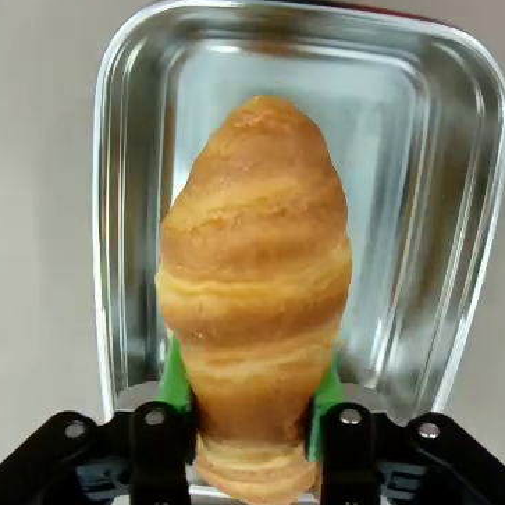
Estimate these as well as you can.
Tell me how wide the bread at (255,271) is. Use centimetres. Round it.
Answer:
My estimate is 4 cm.
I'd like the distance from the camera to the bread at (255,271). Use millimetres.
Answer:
Approximately 108 mm.
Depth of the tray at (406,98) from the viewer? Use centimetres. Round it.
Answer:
Roughly 19 cm.
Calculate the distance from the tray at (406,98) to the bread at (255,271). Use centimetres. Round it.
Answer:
Roughly 12 cm in a straight line.
